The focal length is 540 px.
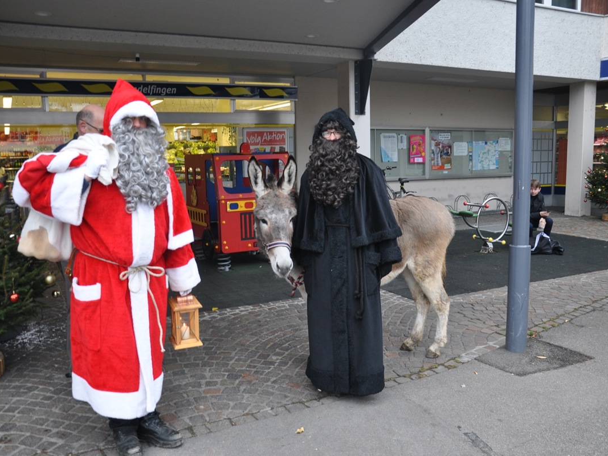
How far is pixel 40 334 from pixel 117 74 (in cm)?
669

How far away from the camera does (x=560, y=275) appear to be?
26.9ft

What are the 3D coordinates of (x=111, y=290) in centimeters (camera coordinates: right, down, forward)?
(-108, 35, 303)

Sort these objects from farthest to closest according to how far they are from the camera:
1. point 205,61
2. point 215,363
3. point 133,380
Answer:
point 205,61 → point 215,363 → point 133,380

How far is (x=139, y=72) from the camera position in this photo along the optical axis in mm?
10857

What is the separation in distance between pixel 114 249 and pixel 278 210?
3.92ft

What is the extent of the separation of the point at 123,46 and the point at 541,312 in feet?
21.9

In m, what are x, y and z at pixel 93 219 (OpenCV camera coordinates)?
(-1.16, -0.05, 2.99)

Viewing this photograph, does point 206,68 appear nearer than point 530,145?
No

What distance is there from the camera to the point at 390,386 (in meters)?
4.29

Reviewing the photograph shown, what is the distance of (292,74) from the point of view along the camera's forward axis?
39.9ft

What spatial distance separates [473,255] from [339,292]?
649 cm

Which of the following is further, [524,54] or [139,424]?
[524,54]

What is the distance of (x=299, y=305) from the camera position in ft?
21.8

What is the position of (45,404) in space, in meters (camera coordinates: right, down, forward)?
(-1.89, 1.29, 3.98)

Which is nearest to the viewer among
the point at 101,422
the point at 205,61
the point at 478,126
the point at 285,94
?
the point at 101,422

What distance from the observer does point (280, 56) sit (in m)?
9.10

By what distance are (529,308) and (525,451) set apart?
340 cm

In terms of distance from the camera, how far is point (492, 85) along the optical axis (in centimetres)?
1507

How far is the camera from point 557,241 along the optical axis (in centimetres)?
1097

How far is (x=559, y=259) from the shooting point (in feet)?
30.7

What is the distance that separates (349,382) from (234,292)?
3.58 m

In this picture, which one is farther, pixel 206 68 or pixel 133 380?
pixel 206 68
